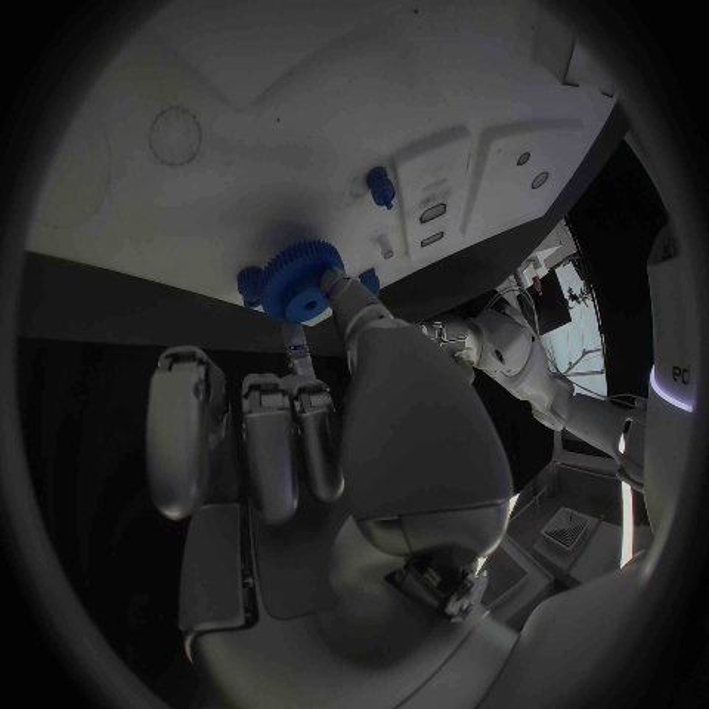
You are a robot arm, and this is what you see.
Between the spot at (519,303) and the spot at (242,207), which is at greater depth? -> spot at (519,303)
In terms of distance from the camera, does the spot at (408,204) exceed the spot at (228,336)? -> No
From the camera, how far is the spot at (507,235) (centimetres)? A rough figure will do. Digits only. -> 22
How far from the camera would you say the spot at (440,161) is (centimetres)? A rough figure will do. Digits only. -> 9
